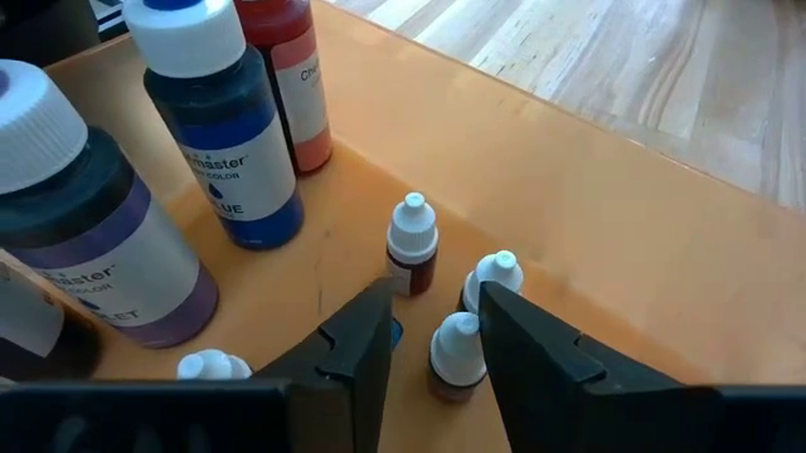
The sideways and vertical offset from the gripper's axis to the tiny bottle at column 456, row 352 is 0.4cm to the right and 1.6cm down.
